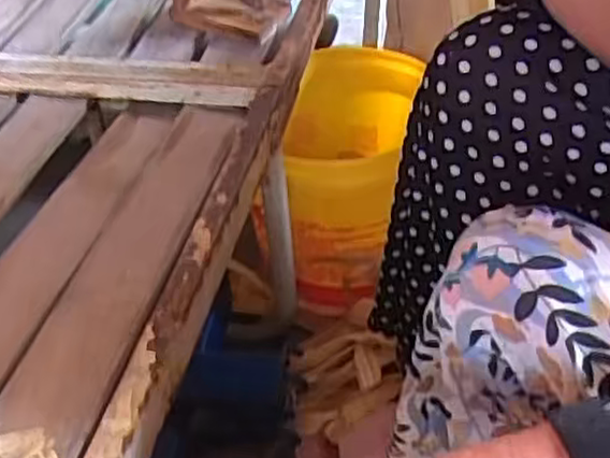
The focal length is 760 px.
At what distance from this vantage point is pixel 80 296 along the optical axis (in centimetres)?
47.6

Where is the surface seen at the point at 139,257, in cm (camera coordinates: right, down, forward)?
(-11.2, 1.9, 50.1)

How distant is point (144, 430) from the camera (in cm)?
41.5

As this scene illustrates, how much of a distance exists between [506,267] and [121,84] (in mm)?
445

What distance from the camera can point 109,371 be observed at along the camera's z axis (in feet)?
1.435

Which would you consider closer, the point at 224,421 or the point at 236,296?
the point at 224,421

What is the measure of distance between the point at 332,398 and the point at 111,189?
0.341 meters

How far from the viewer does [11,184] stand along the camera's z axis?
58.5cm

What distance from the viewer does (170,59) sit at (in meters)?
0.712

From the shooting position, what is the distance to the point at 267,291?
88.7 cm

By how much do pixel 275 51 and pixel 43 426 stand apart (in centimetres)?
42.8

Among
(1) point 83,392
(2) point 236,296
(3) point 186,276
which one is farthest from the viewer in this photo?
(2) point 236,296

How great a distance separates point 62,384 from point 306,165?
16.03 inches

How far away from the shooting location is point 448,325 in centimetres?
39.1

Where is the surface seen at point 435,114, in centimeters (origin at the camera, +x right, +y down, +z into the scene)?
(8.7, -7.8, 52.5)

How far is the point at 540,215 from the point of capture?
1.247 feet

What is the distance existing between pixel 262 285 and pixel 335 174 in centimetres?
17.8

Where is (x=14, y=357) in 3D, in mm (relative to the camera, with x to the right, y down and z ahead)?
(-175, 77, 444)

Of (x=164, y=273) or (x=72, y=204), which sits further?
(x=72, y=204)

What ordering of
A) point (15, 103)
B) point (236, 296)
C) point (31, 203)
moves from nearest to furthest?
point (15, 103) → point (236, 296) → point (31, 203)

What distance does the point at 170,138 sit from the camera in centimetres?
62.3

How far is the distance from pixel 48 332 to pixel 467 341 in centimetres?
24.8

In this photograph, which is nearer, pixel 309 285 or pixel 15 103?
pixel 15 103
